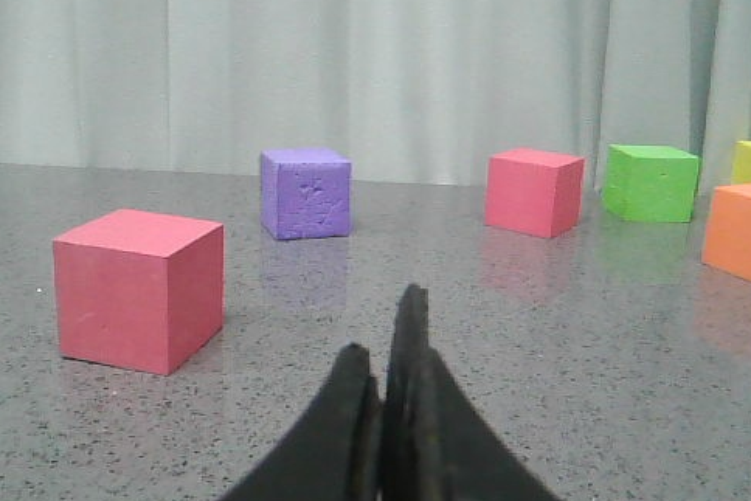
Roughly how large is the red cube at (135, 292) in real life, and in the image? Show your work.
Real size ≈ 8.0 cm
Edges: (56, 292), (222, 292)
Apparent size = 222 - 56 = 166 px
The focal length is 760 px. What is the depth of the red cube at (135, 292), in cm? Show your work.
Depth = focal length × real size / apparent size = 760 × 8.0 / 166 = 36.6 cm
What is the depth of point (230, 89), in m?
0.763
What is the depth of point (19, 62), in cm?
75.4
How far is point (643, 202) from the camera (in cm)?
68.2
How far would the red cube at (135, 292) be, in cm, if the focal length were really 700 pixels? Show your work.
Depth = focal length × real size / apparent size = 700 × 8.0 / 166 = 33.7 cm
